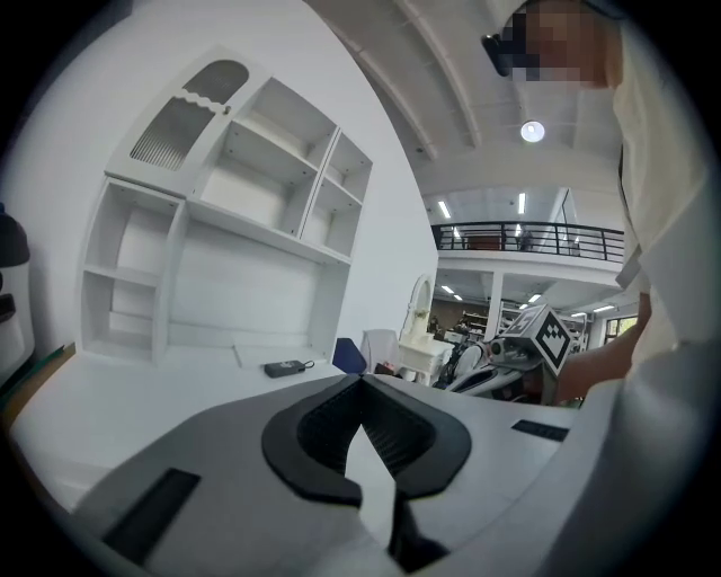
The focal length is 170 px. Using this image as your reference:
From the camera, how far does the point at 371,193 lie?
1226 mm

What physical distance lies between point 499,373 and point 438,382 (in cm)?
171.9

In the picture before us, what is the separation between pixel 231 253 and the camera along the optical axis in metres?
0.636

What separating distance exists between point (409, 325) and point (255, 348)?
63.57 inches

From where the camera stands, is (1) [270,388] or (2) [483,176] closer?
(1) [270,388]

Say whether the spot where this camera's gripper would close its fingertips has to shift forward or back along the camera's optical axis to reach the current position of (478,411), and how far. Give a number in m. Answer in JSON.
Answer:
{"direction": "back", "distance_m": 0.061}

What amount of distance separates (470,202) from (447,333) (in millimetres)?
4458

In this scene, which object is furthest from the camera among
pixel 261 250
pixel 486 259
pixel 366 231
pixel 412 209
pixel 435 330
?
pixel 435 330

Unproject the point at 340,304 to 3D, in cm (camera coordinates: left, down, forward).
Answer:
(9.7, 7.8, 82.9)

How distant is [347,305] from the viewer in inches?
46.31

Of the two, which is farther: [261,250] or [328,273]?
[328,273]

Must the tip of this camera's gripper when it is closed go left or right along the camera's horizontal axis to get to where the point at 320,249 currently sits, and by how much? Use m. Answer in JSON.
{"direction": "left", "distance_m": 0.178}

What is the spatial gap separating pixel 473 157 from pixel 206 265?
6.203m

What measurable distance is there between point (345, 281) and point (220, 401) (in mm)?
684

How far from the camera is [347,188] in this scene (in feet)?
3.168

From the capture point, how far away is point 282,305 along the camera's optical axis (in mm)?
839

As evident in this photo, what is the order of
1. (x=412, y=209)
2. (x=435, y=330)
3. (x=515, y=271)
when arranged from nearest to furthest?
(x=412, y=209) < (x=515, y=271) < (x=435, y=330)

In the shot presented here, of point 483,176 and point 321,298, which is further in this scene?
point 483,176

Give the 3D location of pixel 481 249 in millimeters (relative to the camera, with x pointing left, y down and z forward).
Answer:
(-2979, -974, 3615)

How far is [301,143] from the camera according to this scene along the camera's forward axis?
2.506ft

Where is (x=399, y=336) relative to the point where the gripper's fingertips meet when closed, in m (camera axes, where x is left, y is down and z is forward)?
(-0.422, 0.472, 1.710)

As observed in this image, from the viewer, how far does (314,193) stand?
640 mm

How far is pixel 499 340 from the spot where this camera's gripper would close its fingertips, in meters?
0.212

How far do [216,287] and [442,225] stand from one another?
5367mm

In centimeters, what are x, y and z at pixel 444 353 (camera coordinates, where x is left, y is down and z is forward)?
(-92.2, 70.7, 169.3)

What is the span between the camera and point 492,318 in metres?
3.161

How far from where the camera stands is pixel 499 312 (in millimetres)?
3140
